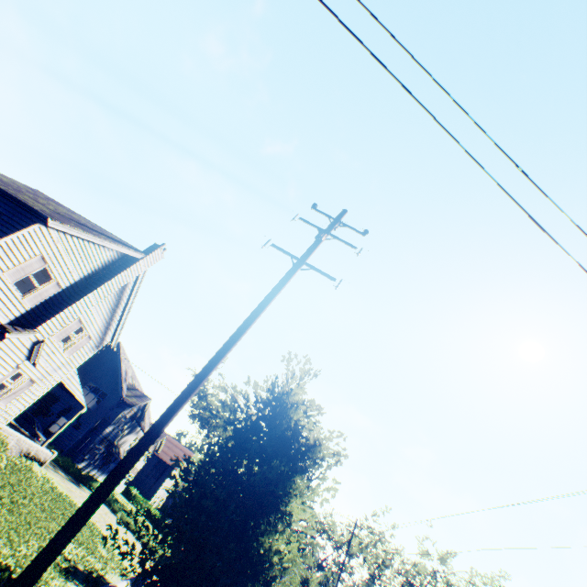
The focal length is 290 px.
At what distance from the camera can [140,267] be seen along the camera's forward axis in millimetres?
18797

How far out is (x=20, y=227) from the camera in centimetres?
1245

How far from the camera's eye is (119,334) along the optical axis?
20359 millimetres

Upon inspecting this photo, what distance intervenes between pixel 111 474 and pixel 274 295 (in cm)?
424

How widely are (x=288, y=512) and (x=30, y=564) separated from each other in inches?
173

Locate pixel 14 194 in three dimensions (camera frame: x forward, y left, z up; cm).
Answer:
(1348, 1283, 453)

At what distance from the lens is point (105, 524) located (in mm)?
20906

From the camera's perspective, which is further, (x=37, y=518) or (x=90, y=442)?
(x=90, y=442)

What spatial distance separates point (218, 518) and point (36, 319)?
15091 millimetres

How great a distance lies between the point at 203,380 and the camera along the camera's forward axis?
17.1ft

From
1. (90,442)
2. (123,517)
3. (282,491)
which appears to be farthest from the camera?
(90,442)

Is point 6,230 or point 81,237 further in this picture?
point 81,237

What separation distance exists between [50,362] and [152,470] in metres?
45.4

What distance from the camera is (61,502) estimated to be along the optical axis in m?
17.5

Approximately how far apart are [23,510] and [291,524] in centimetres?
1349

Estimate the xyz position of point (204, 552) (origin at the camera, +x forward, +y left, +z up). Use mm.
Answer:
(5273, 1607, -4655)

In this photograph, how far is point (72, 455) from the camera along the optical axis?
28375 mm

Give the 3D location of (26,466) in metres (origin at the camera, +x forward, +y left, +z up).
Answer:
(17.69, 16.11, -10.42)

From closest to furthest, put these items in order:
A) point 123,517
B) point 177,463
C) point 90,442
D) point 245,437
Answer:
1. point 177,463
2. point 245,437
3. point 123,517
4. point 90,442

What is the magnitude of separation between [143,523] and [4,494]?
1124 centimetres

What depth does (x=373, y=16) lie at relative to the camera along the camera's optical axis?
16.6 feet

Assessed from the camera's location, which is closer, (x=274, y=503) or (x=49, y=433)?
(x=274, y=503)

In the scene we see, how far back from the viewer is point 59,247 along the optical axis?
1407cm
